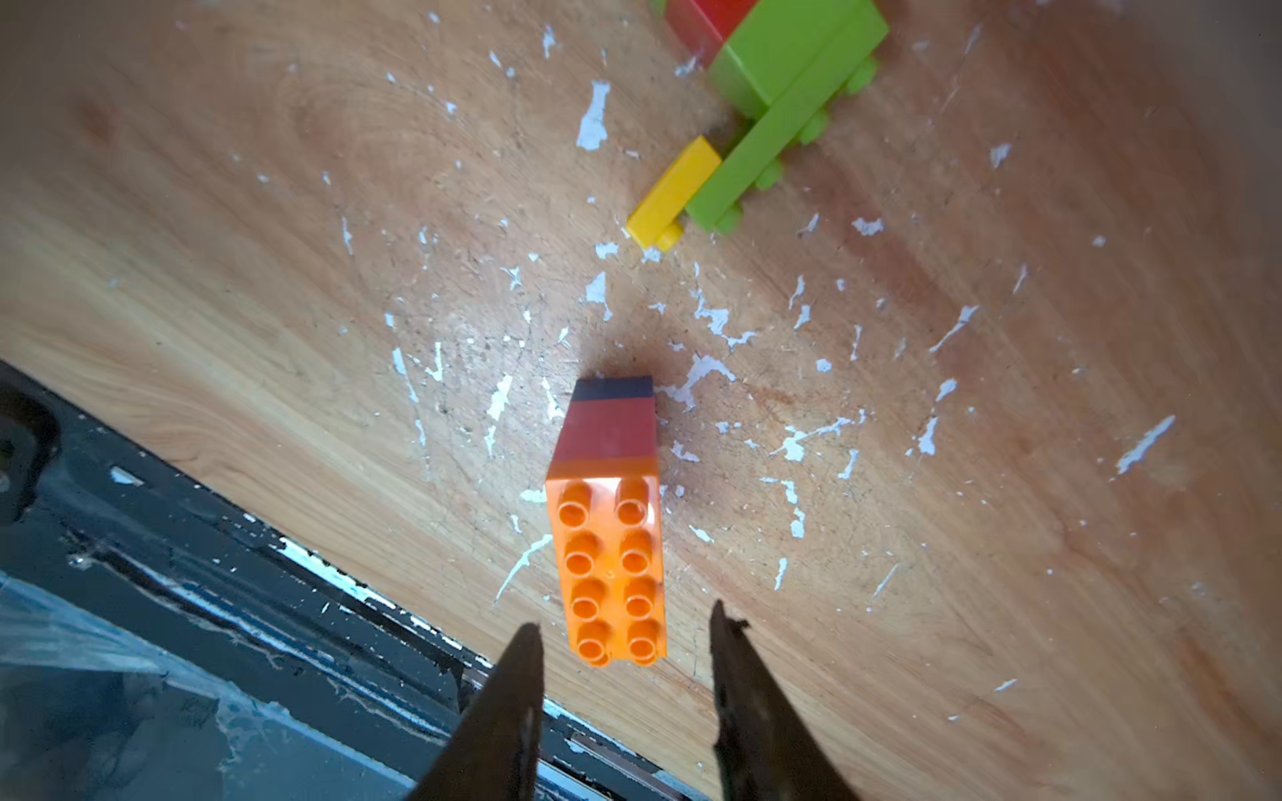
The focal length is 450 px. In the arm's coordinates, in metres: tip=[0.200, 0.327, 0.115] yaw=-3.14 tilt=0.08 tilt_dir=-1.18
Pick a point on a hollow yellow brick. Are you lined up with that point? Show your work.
Hollow yellow brick: at (656, 229)
Spot straight below the gripper: (635, 540)
Gap right in the image ≈ 0.004 m
Gap up in the image ≈ 0.074 m
Image right, in the arm's axes = (cos(yaw), sin(yaw)) = (cos(-3.14), sin(-3.14)) = (-1.000, -0.002)
Image up, in the arm's axes = (-sin(yaw), cos(yaw)) = (0.002, -1.000)
Move = gap right * image right + gap up * image up = 0.004 * (-1.000, -0.002) + 0.074 * (0.002, -1.000) = (-0.004, -0.074) m
New position = tip + move = (0.200, 0.327) + (-0.004, -0.074) = (0.196, 0.253) m
Distance to move = sqrt((-0.004)^2 + (-0.074)^2) = 0.074 m
Lined up (within 0.02 m)? 0.074 >= 0.02, so no
